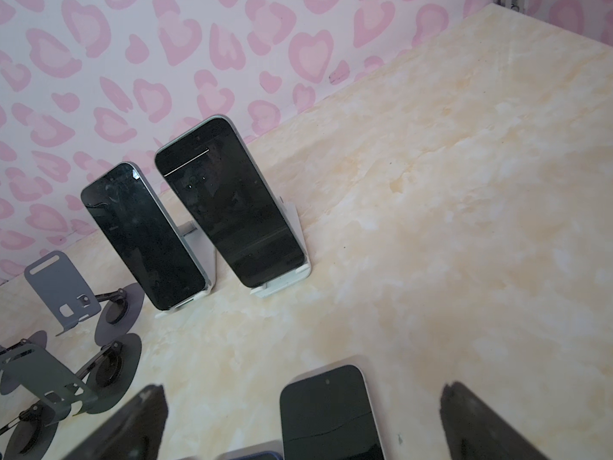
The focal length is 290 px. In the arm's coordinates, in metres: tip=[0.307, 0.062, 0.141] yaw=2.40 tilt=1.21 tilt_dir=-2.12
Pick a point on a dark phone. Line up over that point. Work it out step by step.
Dark phone: pixel (333, 452)
Where the gripper would land: (393, 451)
Offset right in the image ≈ -0.038 m
Offset up in the image ≈ 0.000 m
Image right, in the arm's axes = (cos(yaw), sin(yaw)) = (cos(2.40), sin(2.40)) = (-0.737, 0.675)
Image up, in the arm's axes = (-sin(yaw), cos(yaw)) = (-0.675, -0.737)
Move = offset right × image right + offset up × image up = -0.038 × (-0.737, 0.675) + 0.000 × (-0.675, -0.737) = (0.028, -0.026) m
New position = tip + move = (0.307, 0.062) + (0.028, -0.026) = (0.335, 0.036) m
Distance to move = √(0.028² + (-0.026)²) = 0.038 m
Lined up to begin with (within 0.02 m)? 0.038 ≥ 0.02, so no
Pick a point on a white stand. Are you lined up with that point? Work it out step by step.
White stand: pixel (296, 275)
Where the gripper would land: (393, 451)
Offset right in the image ≈ -0.066 m
Offset up in the image ≈ 0.135 m
Image right, in the arm's axes = (cos(yaw), sin(yaw)) = (cos(2.40), sin(2.40)) = (-0.737, 0.675)
Image up, in the arm's axes = (-sin(yaw), cos(yaw)) = (-0.675, -0.737)
Move = offset right × image right + offset up × image up = -0.066 × (-0.737, 0.675) + 0.135 × (-0.675, -0.737) = (-0.042, -0.144) m
New position = tip + move = (0.307, 0.062) + (-0.042, -0.144) = (0.265, -0.082) m
Distance to move = √((-0.042)² + (-0.144)²) = 0.150 m
Lined up (within 0.02 m)? 0.150 ≥ 0.02, so no
